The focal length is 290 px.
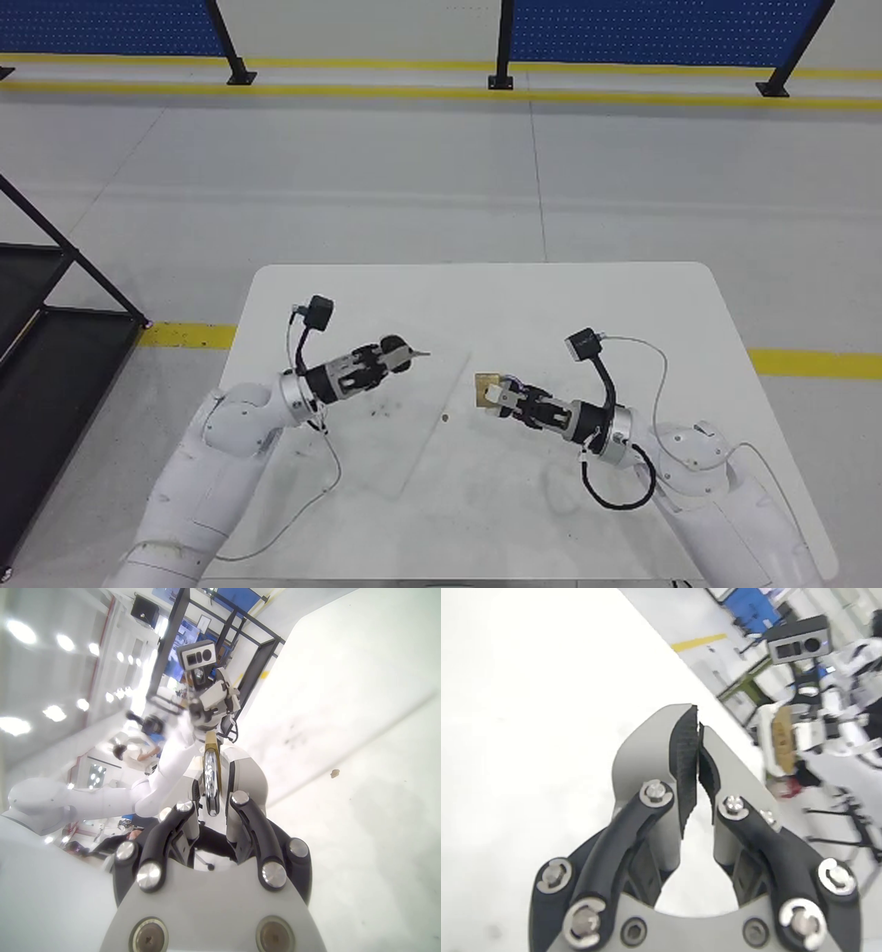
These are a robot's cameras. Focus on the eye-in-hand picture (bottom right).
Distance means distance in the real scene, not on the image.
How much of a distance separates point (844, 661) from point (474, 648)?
2.678m

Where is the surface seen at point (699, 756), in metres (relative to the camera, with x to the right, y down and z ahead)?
(0.015, -0.005, 0.112)

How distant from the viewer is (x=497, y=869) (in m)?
0.224

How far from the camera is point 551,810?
0.904 ft

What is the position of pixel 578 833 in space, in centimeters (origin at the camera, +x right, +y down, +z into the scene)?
(-7.4, 5.7, 28.2)

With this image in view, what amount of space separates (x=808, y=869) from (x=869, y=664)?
9.017ft

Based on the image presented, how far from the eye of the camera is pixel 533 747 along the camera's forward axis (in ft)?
0.969

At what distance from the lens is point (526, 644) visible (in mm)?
359

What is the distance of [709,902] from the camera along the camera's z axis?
348mm

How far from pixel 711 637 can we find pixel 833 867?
14.201 feet

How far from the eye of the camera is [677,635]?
2917 mm

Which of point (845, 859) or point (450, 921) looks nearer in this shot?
point (450, 921)

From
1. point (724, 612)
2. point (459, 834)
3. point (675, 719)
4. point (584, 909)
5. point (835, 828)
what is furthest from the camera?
point (724, 612)

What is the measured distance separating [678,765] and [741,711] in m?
2.739

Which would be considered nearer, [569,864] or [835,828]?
[569,864]

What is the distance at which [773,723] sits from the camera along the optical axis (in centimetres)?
22.1

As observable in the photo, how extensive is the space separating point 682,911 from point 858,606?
20.385ft

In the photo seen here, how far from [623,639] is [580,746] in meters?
0.307

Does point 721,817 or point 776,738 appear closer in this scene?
point 721,817

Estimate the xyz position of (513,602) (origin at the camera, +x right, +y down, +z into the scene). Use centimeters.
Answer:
(-20.0, -22.3, 38.1)

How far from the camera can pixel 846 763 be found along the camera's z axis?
41.1cm

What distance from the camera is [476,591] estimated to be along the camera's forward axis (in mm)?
343

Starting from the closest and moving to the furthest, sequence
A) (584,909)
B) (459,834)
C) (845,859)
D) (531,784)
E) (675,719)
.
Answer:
(584,909), (675,719), (459,834), (531,784), (845,859)
